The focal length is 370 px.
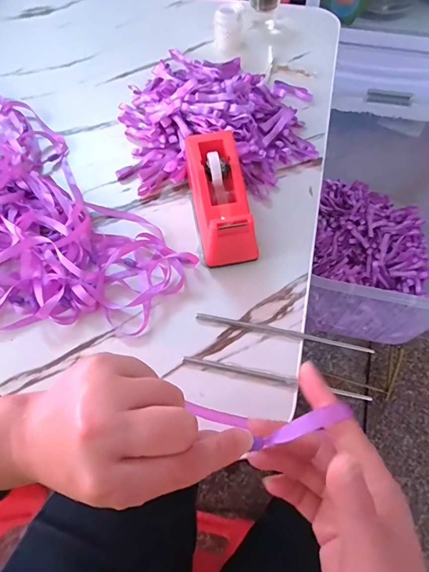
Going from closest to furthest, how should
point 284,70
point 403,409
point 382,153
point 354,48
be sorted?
point 284,70, point 403,409, point 354,48, point 382,153

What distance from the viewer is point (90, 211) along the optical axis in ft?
1.528

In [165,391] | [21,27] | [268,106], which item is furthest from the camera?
[21,27]

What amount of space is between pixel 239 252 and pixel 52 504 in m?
0.384

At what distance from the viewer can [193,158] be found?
1.403 feet

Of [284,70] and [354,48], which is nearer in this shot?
[284,70]

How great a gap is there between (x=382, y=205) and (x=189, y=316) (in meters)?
0.694

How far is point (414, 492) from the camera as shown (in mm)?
962

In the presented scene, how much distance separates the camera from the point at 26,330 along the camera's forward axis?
39.5cm

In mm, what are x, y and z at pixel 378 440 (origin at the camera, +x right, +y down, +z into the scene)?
(445, 421, 1004)

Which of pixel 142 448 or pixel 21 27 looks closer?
pixel 142 448

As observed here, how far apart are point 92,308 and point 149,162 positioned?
224 millimetres

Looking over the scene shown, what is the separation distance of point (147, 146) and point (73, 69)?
26.8 centimetres

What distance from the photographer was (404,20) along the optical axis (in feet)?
4.356

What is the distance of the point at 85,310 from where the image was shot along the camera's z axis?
15.62 inches

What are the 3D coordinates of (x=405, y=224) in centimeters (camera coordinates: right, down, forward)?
(44.2, -14.2, 85.2)

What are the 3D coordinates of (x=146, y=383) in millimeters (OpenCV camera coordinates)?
(-34, 48, 184)

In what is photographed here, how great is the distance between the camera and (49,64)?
64.2 cm

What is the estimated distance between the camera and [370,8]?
1.314 m

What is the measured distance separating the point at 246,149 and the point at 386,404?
2.941ft

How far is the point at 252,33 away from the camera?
26.62 inches

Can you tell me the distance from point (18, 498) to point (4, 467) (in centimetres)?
79.5

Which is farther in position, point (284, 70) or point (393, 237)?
point (393, 237)
